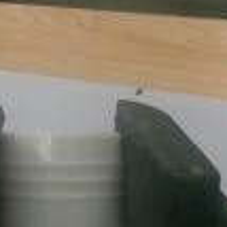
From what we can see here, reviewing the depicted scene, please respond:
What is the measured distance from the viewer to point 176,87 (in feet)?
1.120

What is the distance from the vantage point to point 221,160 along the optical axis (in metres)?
0.273

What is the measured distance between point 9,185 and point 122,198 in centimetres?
2.3

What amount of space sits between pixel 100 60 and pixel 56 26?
61 millimetres

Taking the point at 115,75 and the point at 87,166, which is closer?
the point at 87,166

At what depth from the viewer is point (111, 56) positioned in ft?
1.212

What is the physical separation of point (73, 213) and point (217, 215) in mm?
26

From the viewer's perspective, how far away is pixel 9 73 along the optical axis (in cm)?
33.5

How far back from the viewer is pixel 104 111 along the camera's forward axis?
0.996 feet

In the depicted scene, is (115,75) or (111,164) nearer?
(111,164)

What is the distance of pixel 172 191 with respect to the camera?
7.7 cm

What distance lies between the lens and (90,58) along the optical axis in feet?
1.214

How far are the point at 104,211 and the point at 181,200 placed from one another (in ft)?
0.061

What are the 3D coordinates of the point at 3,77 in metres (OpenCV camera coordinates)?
(-0.081, -0.027, 0.333)

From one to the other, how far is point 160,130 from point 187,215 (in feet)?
0.065

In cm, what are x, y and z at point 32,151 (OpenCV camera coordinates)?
(-1.6, 0.7, 8.8)

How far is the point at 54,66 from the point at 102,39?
0.047 metres

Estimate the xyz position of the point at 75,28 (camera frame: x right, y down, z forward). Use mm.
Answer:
(-34, -71, 395)

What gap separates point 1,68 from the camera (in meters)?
0.370

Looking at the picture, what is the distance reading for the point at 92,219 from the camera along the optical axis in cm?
8.8
